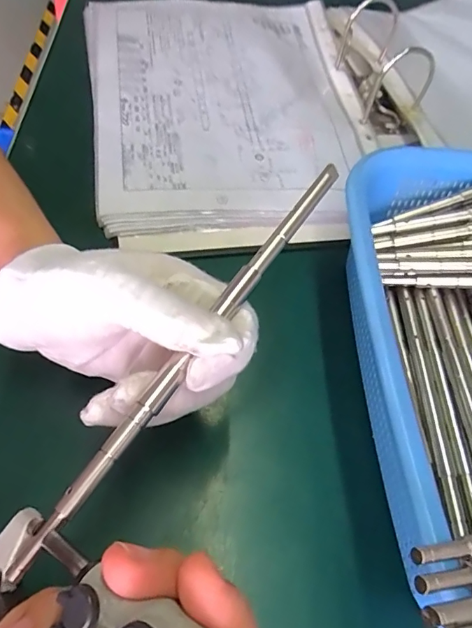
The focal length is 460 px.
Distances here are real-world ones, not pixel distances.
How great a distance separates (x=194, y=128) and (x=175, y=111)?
23mm

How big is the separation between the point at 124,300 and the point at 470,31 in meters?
0.521

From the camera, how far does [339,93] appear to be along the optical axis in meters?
0.445

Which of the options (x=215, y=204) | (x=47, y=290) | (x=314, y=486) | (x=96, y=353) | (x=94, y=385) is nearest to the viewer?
(x=47, y=290)

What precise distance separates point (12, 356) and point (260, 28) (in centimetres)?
39.9

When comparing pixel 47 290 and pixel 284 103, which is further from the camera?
pixel 284 103

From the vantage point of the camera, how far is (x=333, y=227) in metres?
0.349

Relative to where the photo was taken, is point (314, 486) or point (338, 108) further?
point (338, 108)

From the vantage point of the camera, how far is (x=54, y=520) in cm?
15.3

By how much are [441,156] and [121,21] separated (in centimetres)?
32.6

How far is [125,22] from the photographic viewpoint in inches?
17.76

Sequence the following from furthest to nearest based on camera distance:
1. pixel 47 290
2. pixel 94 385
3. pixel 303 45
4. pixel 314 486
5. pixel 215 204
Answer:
pixel 303 45
pixel 215 204
pixel 94 385
pixel 314 486
pixel 47 290

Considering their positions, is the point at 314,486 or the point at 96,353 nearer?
the point at 96,353

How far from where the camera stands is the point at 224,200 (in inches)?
13.51

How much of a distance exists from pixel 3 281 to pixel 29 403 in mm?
95

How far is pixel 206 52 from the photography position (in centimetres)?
44.9

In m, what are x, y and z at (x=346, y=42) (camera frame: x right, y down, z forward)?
(0.111, -0.270, 0.482)

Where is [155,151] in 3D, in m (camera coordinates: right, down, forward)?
(-0.061, -0.122, 0.365)

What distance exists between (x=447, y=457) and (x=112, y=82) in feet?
1.257

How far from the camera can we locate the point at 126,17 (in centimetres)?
45.7

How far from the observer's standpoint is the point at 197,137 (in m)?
0.381

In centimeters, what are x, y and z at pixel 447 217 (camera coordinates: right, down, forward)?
(13.3, -6.0, 29.2)

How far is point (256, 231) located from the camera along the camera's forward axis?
0.339m
